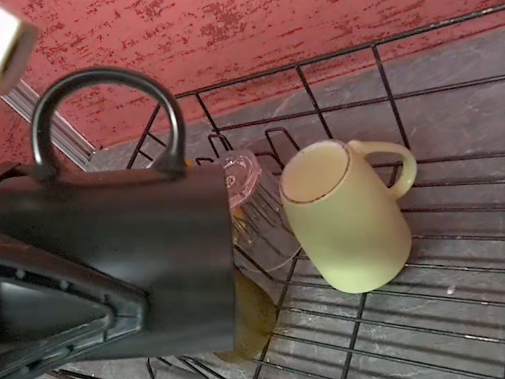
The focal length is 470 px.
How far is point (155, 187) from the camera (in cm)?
19.5
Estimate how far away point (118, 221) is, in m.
0.185
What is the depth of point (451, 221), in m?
0.411
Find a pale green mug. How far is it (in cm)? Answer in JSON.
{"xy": [349, 217], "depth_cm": 33.7}
